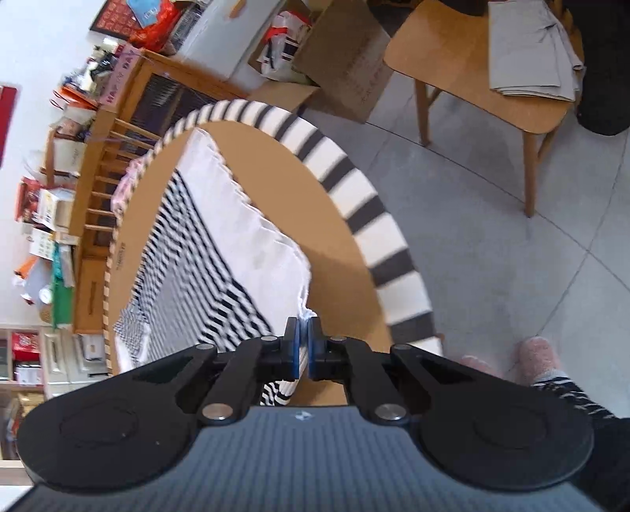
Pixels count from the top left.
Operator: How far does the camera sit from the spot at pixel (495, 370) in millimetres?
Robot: roughly 688 millimetres
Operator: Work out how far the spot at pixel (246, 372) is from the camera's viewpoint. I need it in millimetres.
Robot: roughly 72 millimetres
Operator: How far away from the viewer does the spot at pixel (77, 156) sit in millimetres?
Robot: roughly 727 millimetres
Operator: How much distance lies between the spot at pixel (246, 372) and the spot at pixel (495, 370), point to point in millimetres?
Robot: roughly 899 millimetres
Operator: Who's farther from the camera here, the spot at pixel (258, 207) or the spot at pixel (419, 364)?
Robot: the spot at pixel (258, 207)
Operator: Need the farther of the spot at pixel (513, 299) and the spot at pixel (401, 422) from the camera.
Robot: the spot at pixel (513, 299)
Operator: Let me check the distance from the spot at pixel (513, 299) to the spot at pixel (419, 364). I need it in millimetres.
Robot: roughly 840 millimetres
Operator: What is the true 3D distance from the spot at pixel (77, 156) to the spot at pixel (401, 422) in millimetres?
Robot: roughly 1111 millimetres
